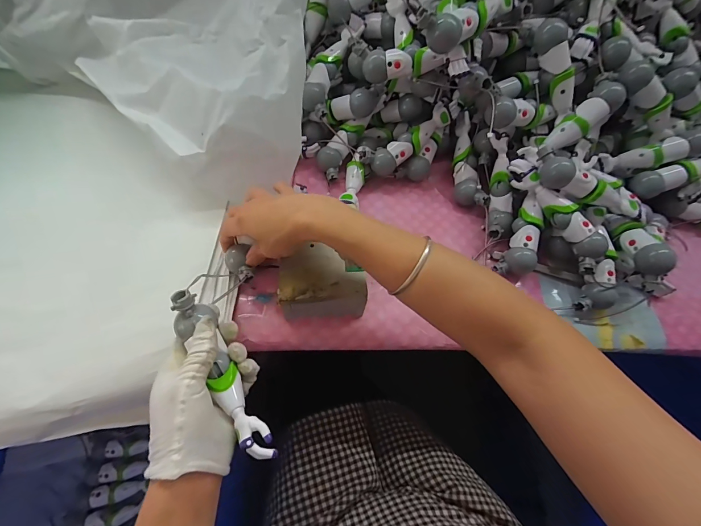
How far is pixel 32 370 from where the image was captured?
1.084 ft

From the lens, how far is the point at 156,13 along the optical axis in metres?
0.514

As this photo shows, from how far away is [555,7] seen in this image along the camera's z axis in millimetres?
452

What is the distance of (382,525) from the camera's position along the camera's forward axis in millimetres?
403

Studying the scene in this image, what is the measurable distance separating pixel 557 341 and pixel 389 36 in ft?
1.437

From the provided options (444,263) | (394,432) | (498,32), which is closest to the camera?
(444,263)

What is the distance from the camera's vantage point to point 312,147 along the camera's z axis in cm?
47.4

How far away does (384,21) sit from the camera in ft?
1.484

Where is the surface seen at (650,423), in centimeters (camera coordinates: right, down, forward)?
(18.3, 9.8, 20.1)

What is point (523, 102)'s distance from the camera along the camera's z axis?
424 millimetres

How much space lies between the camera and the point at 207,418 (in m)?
0.259

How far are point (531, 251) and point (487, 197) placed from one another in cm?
9.5

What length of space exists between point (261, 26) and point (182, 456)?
448 mm

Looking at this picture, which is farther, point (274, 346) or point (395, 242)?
point (274, 346)

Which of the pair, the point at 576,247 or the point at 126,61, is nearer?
the point at 576,247

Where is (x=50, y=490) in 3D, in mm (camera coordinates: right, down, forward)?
(-535, 406, 591)

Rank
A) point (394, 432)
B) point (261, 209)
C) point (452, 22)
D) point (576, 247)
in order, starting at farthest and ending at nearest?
point (394, 432)
point (576, 247)
point (452, 22)
point (261, 209)

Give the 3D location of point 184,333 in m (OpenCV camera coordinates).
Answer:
(-0.148, 0.063, 0.294)

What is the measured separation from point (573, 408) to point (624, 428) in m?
0.029

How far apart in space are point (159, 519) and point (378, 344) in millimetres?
240

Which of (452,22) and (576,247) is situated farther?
(576,247)

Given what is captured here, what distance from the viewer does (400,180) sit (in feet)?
1.648

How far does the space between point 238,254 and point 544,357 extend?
314mm
